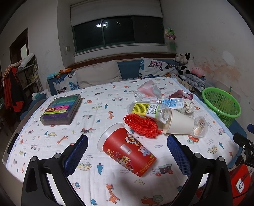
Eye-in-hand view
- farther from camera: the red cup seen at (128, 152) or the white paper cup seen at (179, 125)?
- The white paper cup
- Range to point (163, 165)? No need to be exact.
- 19 centimetres
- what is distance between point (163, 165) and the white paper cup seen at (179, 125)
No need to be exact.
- 12 centimetres
